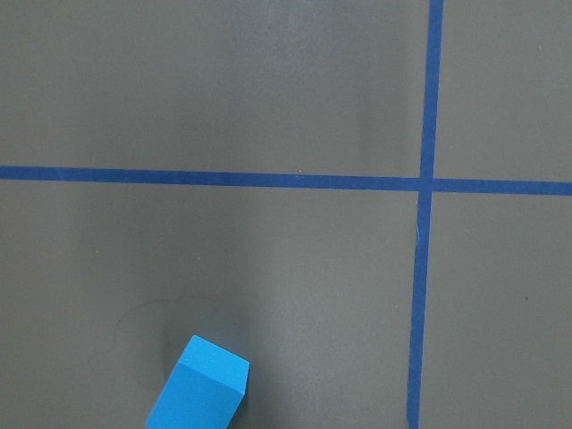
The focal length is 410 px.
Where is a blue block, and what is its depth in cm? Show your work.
Pixel: (201, 397)
Endpoints: (168, 379), (234, 413)
Apparent span = √((234 - 168)² + (413 - 379)²) = 74 px
True span ≈ 4.9 cm
Depth = focal length × true span / apparent span = 410 × 4.9 / 74 = 27.1 cm
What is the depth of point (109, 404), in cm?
32.1
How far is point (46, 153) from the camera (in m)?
0.31
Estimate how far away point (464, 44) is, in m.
0.30
